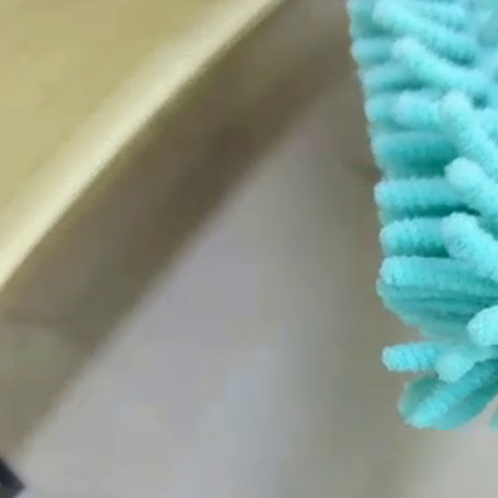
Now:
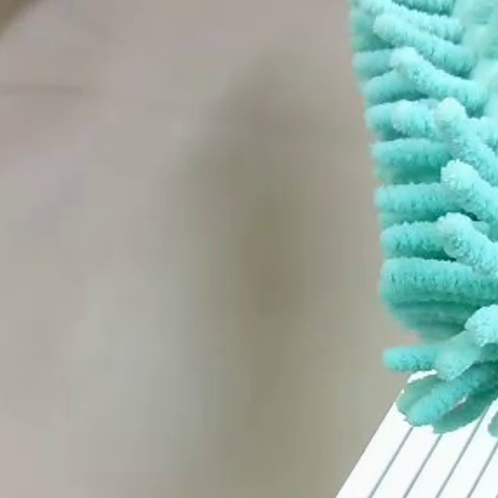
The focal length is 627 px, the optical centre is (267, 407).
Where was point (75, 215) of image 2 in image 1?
out of view
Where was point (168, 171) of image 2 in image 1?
out of view
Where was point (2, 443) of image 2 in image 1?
out of view
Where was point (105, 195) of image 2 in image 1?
out of view
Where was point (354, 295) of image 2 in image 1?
out of view
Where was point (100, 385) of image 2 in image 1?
out of view
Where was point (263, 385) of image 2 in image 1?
out of view
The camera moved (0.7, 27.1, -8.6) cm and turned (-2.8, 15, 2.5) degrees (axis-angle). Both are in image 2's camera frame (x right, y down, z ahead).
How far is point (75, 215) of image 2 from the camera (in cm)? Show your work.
In image 1: out of view, so can't triangulate
Depth by eye ≈ 38.9 cm
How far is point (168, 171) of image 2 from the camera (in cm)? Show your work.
In image 1: out of view, so can't triangulate
Depth by eye ≈ 42.5 cm
